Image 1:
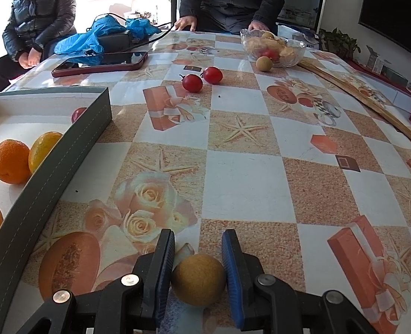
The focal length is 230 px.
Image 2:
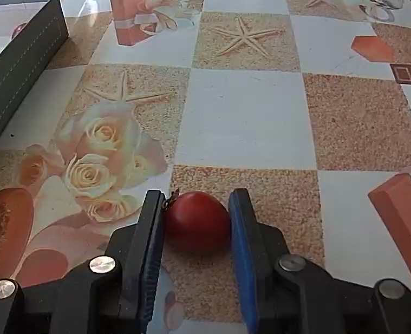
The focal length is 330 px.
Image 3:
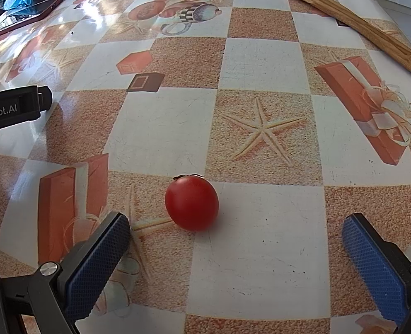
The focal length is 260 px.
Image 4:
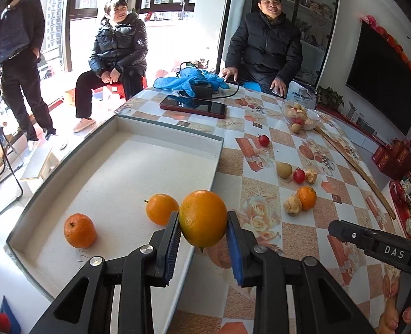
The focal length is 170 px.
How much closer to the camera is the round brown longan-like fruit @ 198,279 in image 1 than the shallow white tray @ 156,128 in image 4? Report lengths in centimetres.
19.2
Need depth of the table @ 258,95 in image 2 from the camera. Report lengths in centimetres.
16.7
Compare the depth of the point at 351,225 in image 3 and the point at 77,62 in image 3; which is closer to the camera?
point at 351,225 in image 3
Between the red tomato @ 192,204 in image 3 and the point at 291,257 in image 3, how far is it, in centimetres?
5.0
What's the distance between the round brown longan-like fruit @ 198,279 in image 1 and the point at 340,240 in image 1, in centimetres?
10.4
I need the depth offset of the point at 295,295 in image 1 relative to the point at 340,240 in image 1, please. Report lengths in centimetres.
-6.6
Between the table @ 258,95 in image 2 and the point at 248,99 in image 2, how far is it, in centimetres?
0.6
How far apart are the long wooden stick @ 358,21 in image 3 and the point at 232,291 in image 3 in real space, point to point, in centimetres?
24.4
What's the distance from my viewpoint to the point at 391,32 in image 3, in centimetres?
18.1
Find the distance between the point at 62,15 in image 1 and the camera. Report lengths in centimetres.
88.8
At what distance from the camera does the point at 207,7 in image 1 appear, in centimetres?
101.6
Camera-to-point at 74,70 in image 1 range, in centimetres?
30.0
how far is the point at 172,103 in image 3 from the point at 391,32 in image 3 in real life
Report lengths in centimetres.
23.0
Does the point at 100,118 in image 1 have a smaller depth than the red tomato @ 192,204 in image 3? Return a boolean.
false
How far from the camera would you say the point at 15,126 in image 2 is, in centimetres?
16.1
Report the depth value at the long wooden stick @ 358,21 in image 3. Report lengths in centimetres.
18.0
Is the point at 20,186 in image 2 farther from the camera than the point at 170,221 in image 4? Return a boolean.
true
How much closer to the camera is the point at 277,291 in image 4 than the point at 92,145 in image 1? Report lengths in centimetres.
13.1
